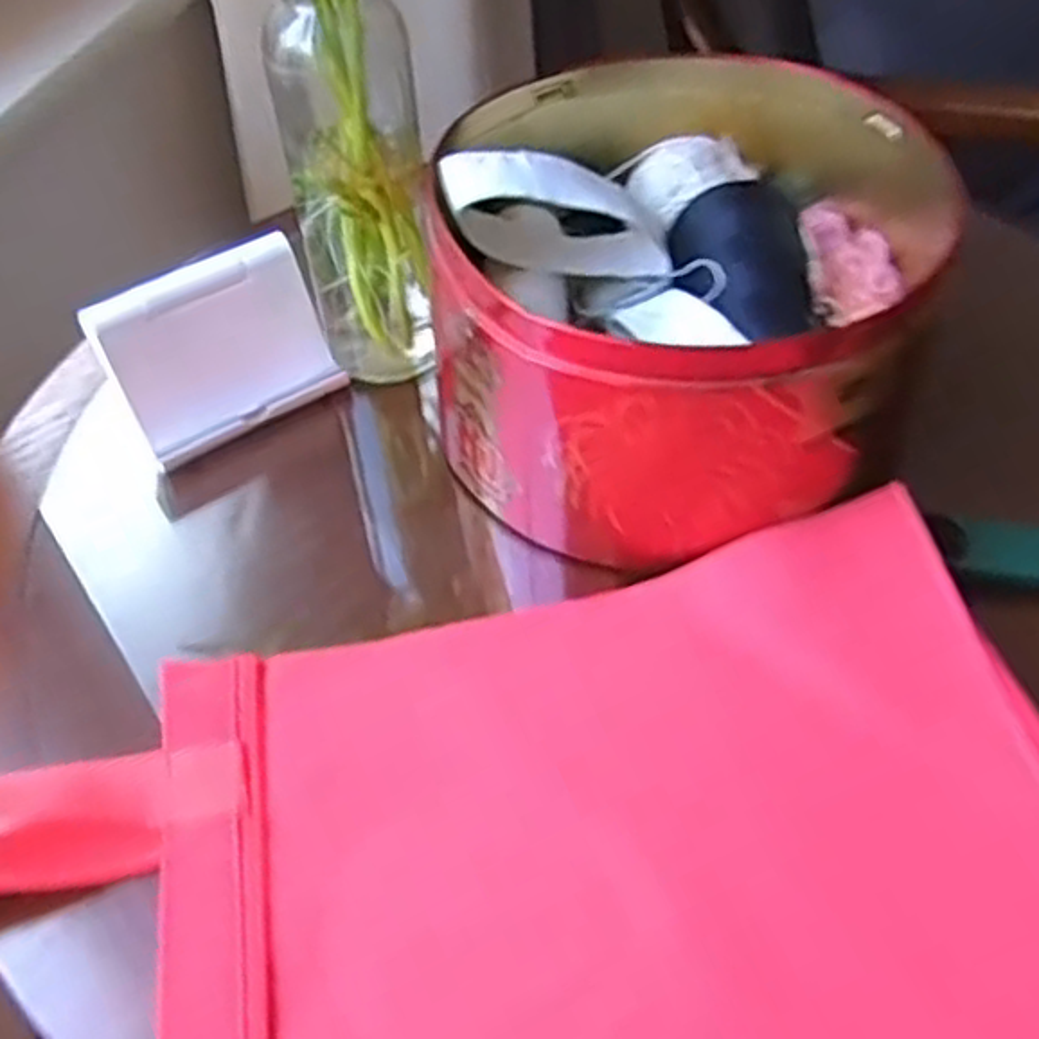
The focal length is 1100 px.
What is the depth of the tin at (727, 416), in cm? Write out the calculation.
Opposite edges: (426, 234), (962, 234)
Actual size ≈ 22.4 cm
Size in the image = 962 - 426 = 536 px
Distance = focal length · actual size / size in the image = 1100 · 22.4 / 536 = 46.0 cm
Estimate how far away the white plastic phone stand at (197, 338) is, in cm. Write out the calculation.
Opposite edges: (121, 393), (312, 300)
Actual size ≈ 9.5 cm
Size in the image = √((312 - 121)² + (393 - 300)²) = 212 px
Distance = focal length · actual size / size in the image = 1100 · 9.5 / 212 = 49.3 cm
